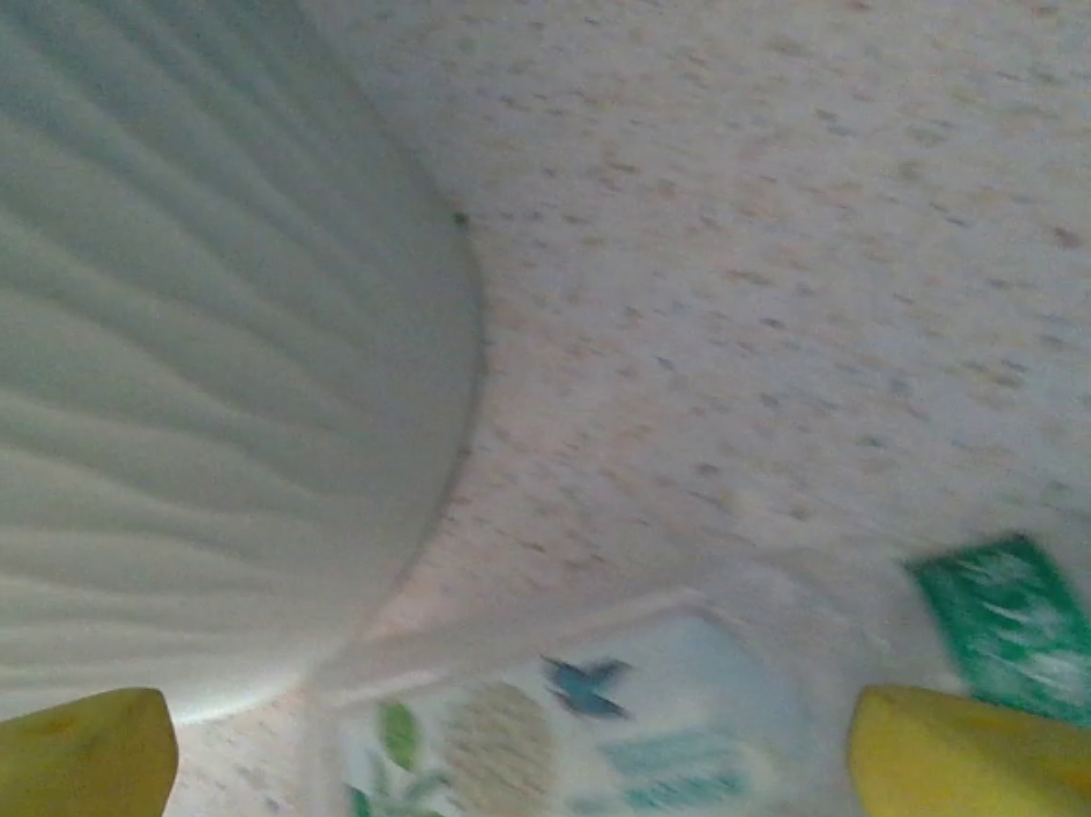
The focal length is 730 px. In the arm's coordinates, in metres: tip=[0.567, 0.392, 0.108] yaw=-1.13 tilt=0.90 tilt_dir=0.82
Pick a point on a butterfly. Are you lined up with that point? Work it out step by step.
Butterfly: pixel (579, 687)
Where the gripper would land if it went straight down: (590, 723)
Gap right in the picture ~ -0.003 m
Gap up in the picture ~ 0.006 m
Picture right, in the arm's axes = (cos(yaw), sin(yaw)) = (cos(-1.13), sin(-1.13)) = (0.427, -0.904)
Picture up, in the arm's axes = (-sin(yaw), cos(yaw)) = (0.904, 0.427)
Move = gap right * picture right + gap up * picture up = -0.003 * (0.427, -0.904) + 0.006 * (0.904, 0.427) = (0.004, 0.005) m
New position = tip + move = (0.567, 0.392) + (0.004, 0.005) = (0.571, 0.397) m
Length of the move = sqrt(0.004**2 + 0.005**2) = 0.006 m
Lined up (within 0.02 m)? 0.006 < 0.02, so yes
